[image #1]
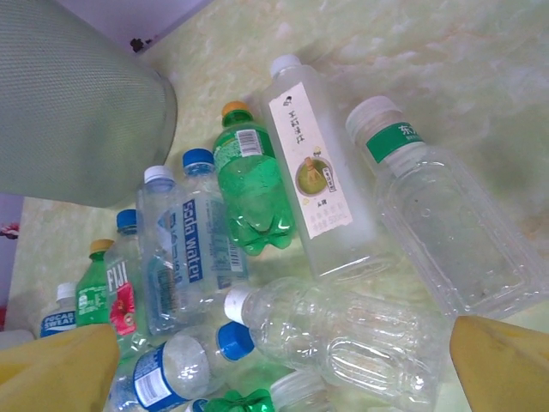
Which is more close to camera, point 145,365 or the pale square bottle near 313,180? It's the pale square bottle near 313,180.
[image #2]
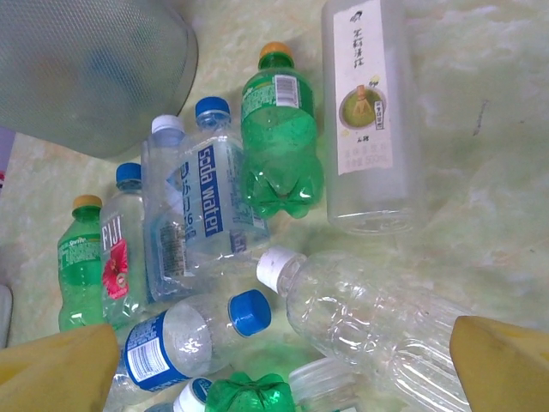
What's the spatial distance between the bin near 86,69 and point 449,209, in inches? About 12.6 inches, straight-line.
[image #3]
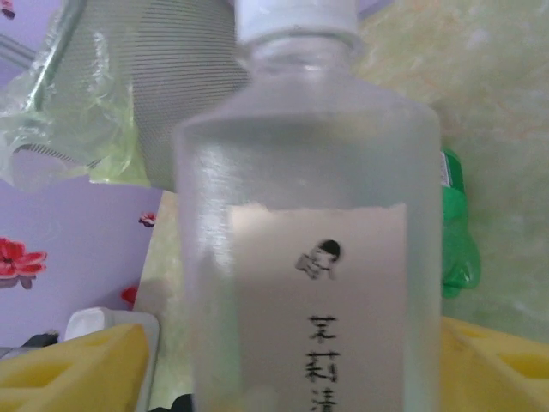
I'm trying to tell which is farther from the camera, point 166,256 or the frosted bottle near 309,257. I'd go with point 166,256.
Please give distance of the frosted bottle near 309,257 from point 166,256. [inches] Roughly 24.3 inches in a straight line.
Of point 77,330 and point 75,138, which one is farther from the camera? The farther one is point 77,330.
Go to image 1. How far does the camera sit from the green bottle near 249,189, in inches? Depth: 10.7 inches.
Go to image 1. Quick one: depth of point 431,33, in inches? 10.8 inches.
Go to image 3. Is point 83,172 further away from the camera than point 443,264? Yes
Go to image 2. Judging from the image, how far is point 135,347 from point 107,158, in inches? I'd say 10.3 inches.
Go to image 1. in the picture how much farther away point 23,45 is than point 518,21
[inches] 2.0 inches behind.
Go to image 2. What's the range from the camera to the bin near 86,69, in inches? That's 11.6 inches.
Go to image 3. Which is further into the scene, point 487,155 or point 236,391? Point 487,155.
